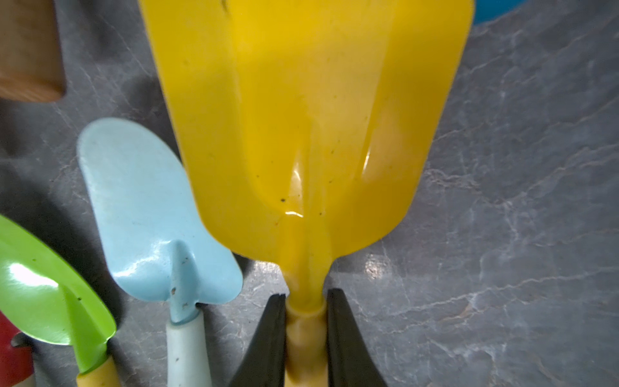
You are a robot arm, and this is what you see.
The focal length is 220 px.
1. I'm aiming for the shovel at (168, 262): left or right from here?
left
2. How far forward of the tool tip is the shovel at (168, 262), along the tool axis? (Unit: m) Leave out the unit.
0.025
